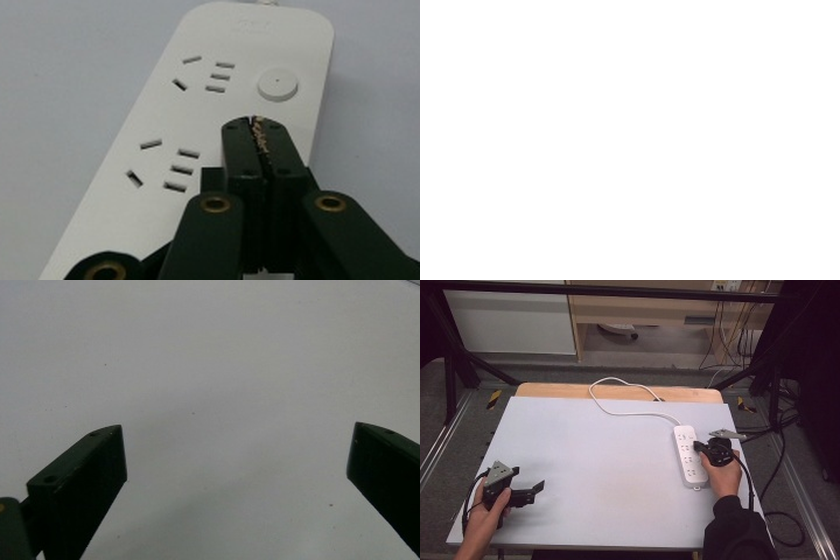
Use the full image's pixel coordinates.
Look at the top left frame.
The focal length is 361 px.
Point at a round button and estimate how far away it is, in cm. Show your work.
Pixel: (277, 85)
Edges: (258, 85), (296, 85)
Span in pixels = 296 - 258 = 38 px
Physical span ≈ 1.3 cm
Distance = focal length · physical span / span in pixels = 361 · 1.3 / 38 = 12.3 cm
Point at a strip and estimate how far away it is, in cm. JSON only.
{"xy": [201, 100], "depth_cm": 13.2}
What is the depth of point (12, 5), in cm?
24.4
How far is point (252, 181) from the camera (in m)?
0.077
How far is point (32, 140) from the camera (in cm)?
17.4
